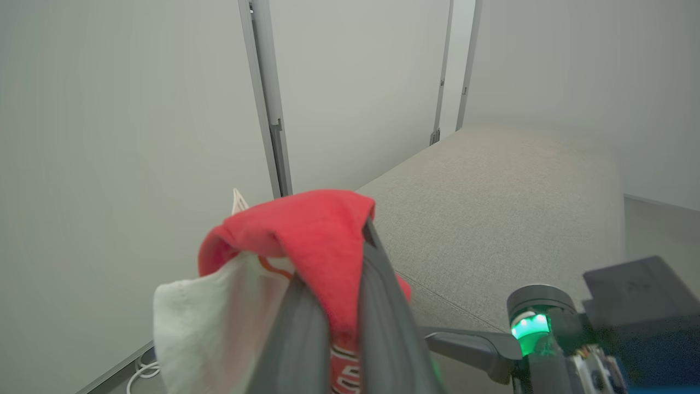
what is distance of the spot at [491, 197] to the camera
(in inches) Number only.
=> 22.4
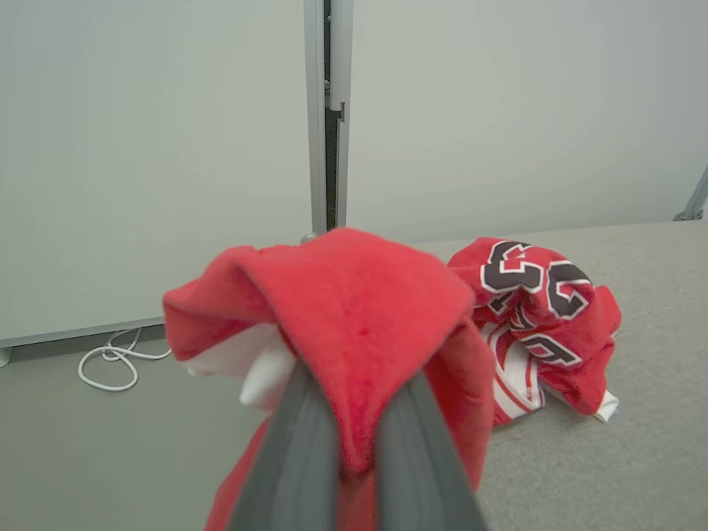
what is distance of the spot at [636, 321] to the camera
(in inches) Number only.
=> 13.5
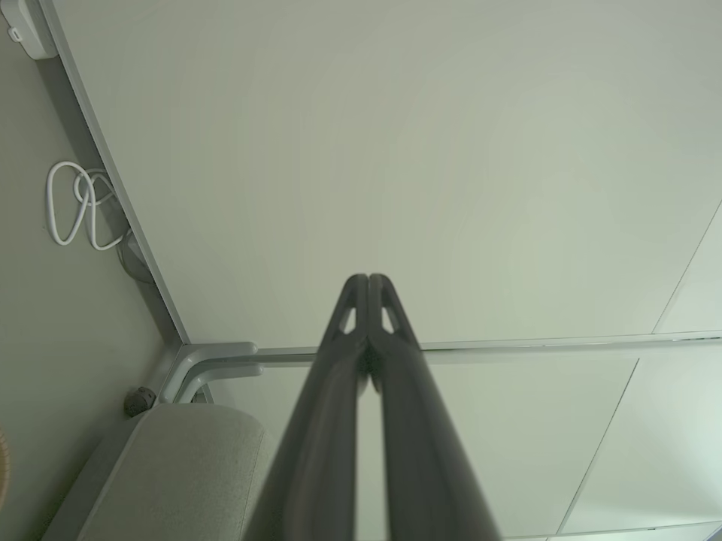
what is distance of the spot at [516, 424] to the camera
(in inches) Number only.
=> 41.5
